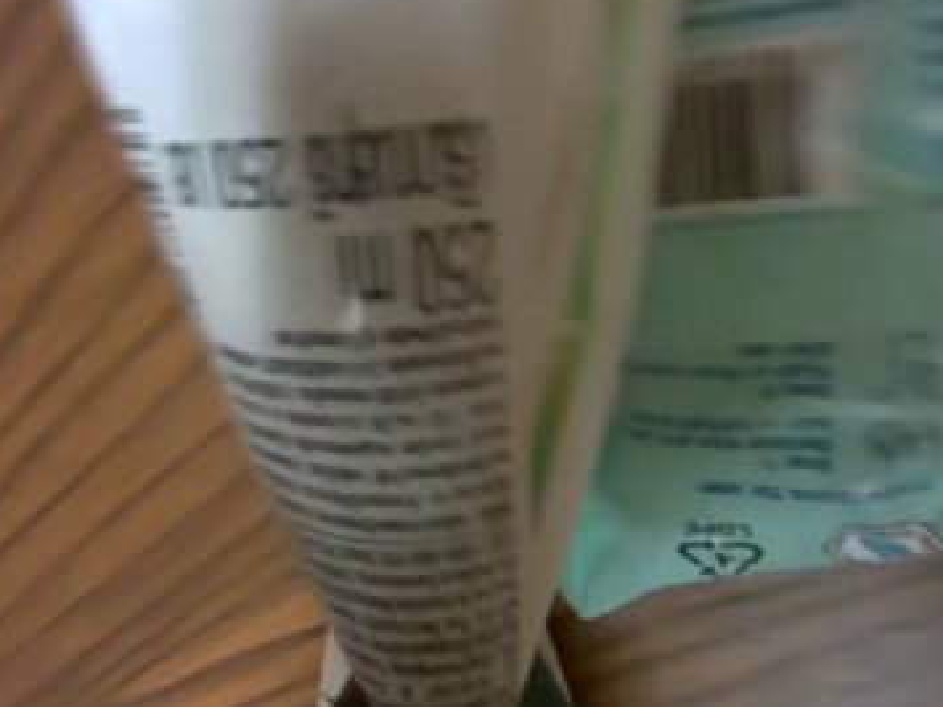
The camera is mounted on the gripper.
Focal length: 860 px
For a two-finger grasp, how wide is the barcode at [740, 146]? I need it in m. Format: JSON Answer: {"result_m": 0.016}
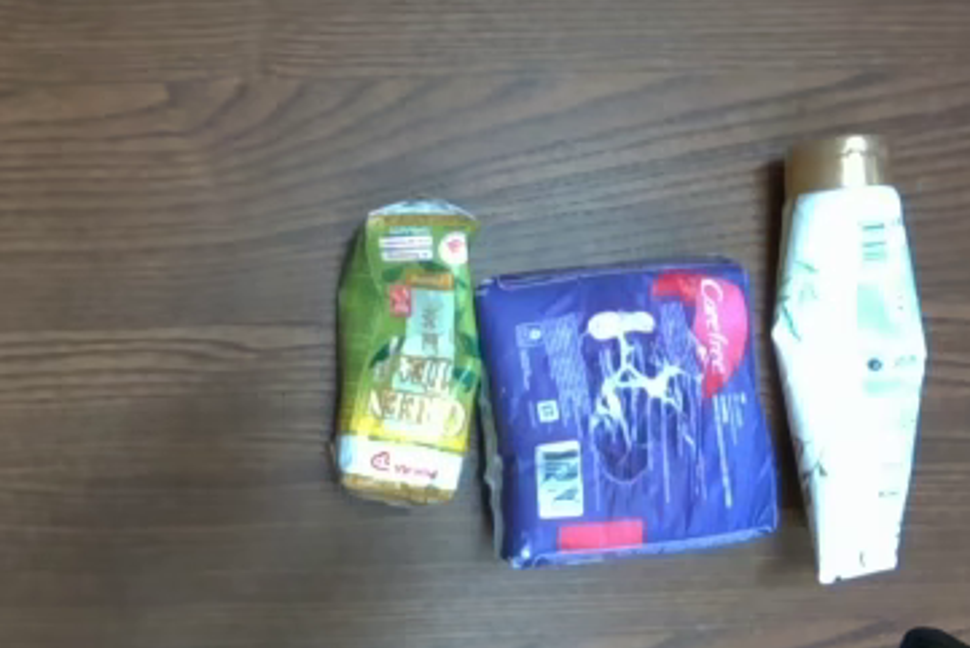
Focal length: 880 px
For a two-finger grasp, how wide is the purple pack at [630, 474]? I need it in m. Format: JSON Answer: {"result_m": 0.120}
